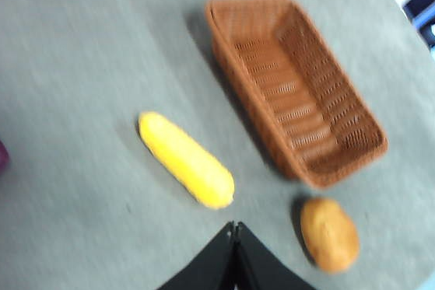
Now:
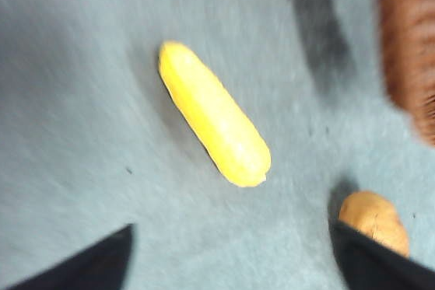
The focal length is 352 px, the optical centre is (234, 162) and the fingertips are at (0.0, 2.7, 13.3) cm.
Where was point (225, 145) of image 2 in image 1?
[197, 177]
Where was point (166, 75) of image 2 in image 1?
[145, 136]
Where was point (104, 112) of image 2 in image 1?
[104, 170]
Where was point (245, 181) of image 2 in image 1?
[217, 203]
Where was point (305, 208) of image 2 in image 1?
[272, 220]
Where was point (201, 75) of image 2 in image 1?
[171, 131]
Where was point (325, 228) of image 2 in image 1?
[292, 234]
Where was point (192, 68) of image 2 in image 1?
[164, 127]
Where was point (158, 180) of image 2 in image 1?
[151, 213]
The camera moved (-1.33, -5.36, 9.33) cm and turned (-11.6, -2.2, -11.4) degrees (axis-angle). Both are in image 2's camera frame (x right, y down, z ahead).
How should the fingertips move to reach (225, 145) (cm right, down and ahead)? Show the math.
In image 1: (197, 177)
Lens distortion: small
Without the rotation = (197, 177) rotated by (11.6, 2.2, 11.4) degrees = (215, 99)
Parallax in y = 99 - 145 = -46 px
Pixels from centre = 99 - 162 = -63 px
Depth = (focal length * move down - pixels from centre * move ahead) / parallax = (352 * (-5.36) - (-63) * 9.33) / (-46) = (-1886.72 - (-587.79)) / (-46) = -1298.93 / (-46) = 28.2 cm
Right of the camera = (x - centre x) * depth / focal length = (225 - 234) * 28.2 / 352 = -0.7 cm
Down from the camera = (y - centre y) * depth / focal length = (145 - 162) * 28.2 / 352 = -1.4 cm
Offset = (right, down, depth) - fingertips = (-0.7, -1.4, 28.2) - (0.0, 2.7, 13.3) = (-0.7, -4.1, 14.9) cm
Would closing now pinch that exact spot? no
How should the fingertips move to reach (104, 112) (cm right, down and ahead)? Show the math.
In image 1: (104, 170)
Lens distortion: small
Without the rotation = (104, 170) rotated by (11.6, 2.2, 11.4) degrees = (124, 74)
Parallax in y = 74 - 112 = -38 px
Pixels from centre = 74 - 162 = -88 px
Depth = (focal length * move down - pixels from centre * move ahead) / parallax = (352 * (-5.36) - (-88) * 9.33) / (-38) = (-1886.72 - (-821.04)) / (-38) = -1065.68 / (-38) = 28.0 cm
Right of the camera = (x - centre x) * depth / focal length = (104 - 234) * 28.0 / 352 = -10.3 cm
Down from the camera = (y - centre y) * depth / focal length = (112 - 162) * 28.0 / 352 = -4.0 cm
Offset = (right, down, depth) - fingertips = (-10.3, -4.0, 28.0) - (0.0, 2.7, 13.3) = (-10.3, -6.7, 14.7) cm
Would closing now pinch that exact spot? no
